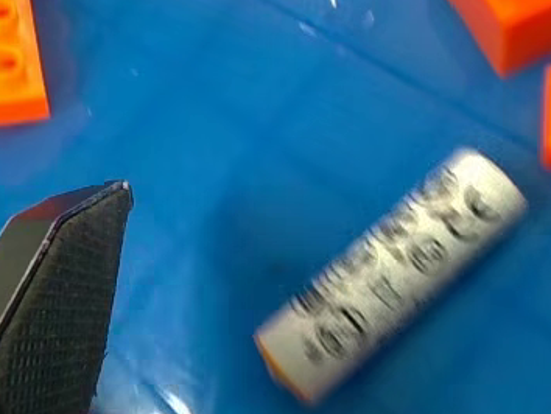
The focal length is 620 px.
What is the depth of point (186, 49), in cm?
14.0
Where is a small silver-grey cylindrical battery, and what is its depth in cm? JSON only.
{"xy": [393, 274], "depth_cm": 9.8}
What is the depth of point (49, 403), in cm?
6.8
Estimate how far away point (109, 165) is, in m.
0.13
